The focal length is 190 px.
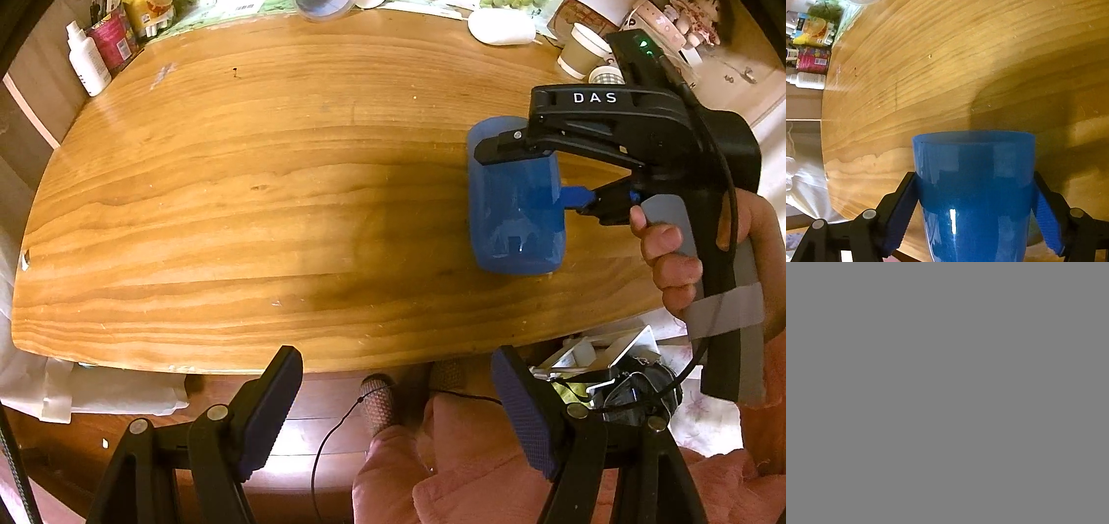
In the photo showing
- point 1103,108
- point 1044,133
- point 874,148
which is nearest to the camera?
point 1103,108

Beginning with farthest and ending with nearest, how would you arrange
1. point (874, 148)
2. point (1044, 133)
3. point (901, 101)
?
1. point (874, 148)
2. point (901, 101)
3. point (1044, 133)

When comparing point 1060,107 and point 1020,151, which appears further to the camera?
point 1060,107

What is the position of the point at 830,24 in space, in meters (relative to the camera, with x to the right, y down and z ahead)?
(-0.336, -0.285, 0.403)

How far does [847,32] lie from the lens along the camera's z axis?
35.8 centimetres

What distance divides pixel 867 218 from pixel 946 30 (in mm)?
163

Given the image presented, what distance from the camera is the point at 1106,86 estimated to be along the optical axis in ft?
0.28

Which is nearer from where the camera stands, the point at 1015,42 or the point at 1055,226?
the point at 1055,226

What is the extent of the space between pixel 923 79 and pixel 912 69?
23 mm

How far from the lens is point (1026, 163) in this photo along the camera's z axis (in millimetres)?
83

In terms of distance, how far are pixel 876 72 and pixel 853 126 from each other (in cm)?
10.5

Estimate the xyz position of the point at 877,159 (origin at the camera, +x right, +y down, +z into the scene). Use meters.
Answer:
(-0.094, 0.038, 0.245)

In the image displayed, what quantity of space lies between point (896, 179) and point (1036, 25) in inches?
8.27

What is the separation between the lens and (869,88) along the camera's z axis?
0.26m

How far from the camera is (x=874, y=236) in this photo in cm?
6.8

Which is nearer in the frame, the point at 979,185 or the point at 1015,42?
the point at 979,185

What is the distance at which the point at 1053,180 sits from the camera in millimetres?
109

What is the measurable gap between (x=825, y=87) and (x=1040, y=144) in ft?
1.75

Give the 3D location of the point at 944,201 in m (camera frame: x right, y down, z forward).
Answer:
(-0.002, 0.032, 0.085)

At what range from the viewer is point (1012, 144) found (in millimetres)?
77

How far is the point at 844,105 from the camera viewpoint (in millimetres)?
330

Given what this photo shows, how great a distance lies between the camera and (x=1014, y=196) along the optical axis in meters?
0.08

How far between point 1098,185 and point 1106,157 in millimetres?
19
